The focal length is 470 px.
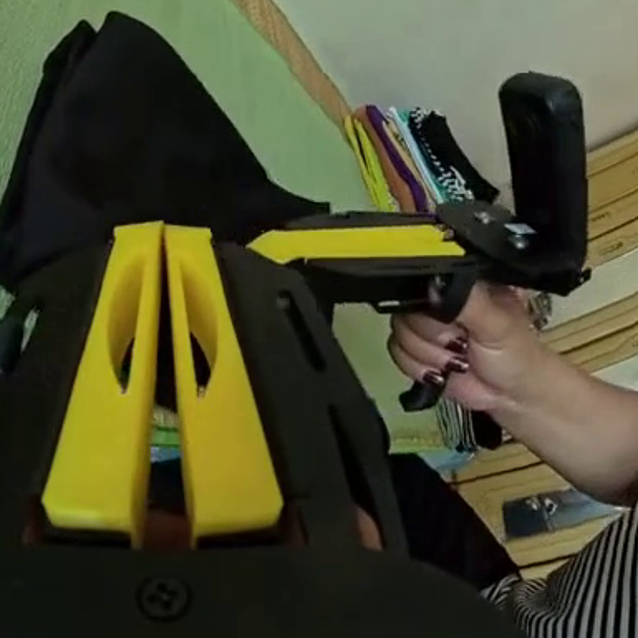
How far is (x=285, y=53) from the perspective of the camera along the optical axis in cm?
112.1

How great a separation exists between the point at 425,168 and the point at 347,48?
510 millimetres

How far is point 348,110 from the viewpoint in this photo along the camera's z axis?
5.461ft

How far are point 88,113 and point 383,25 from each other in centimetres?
143.8

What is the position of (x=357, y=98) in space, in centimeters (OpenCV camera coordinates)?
(18.2, -81.5, 167.6)

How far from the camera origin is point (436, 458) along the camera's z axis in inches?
51.39

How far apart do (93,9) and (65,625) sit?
58.4cm

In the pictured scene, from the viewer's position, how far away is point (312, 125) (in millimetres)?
1084

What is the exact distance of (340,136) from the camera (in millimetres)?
1343

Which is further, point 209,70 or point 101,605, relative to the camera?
point 209,70

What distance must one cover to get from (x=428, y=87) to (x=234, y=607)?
1940 mm

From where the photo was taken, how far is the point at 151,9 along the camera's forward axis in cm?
54.1

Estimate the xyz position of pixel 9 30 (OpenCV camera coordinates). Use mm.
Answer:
(-256, -252, 290)

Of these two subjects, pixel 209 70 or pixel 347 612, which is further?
pixel 209 70

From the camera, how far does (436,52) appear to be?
1552 millimetres

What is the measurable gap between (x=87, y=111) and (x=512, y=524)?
2.407 meters

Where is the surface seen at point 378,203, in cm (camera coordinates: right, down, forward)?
(18.3, -32.9, 136.1)

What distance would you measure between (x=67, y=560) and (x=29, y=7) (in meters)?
0.484

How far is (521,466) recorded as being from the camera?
7.119 ft

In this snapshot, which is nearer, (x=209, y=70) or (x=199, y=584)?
(x=199, y=584)

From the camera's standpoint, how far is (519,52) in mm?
1615
